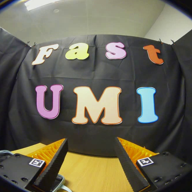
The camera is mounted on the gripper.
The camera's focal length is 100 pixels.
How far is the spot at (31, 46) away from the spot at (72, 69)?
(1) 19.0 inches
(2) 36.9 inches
2
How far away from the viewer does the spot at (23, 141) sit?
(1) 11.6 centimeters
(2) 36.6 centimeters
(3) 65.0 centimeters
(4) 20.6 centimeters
3
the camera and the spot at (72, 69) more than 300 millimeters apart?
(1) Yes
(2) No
1
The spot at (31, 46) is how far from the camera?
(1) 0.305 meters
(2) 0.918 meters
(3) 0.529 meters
2
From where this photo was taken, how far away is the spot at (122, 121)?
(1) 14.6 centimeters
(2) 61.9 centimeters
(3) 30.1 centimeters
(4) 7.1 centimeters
2
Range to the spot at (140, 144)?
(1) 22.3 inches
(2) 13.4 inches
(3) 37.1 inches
1
